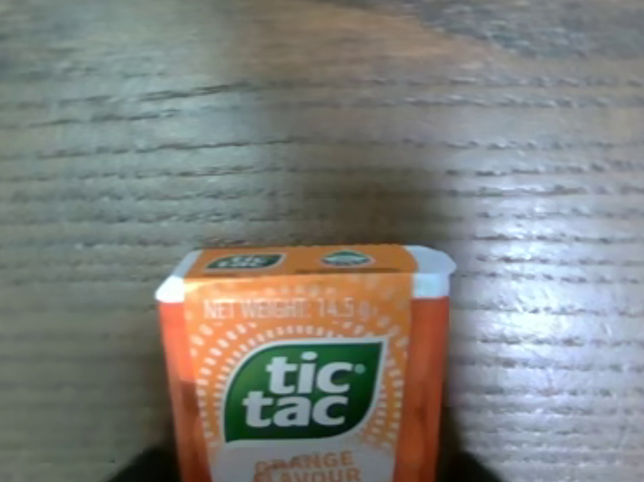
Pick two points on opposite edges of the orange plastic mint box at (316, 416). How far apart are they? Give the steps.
True size ≈ 3.7 cm
Opposite edges: (174, 416), (437, 416)
Apparent size = 437 − 174 = 263 px
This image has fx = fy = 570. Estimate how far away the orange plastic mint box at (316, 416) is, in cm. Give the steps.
Depth = focal length × true size ÷ apparent size = 570 × 3.7 ÷ 263 = 8.0 cm
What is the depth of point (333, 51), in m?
0.078
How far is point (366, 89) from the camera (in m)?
0.079
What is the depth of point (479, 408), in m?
0.092
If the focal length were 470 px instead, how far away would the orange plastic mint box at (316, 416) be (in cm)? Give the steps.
Depth = focal length × true size ÷ apparent size = 470 × 3.7 ÷ 263 = 6.6 cm
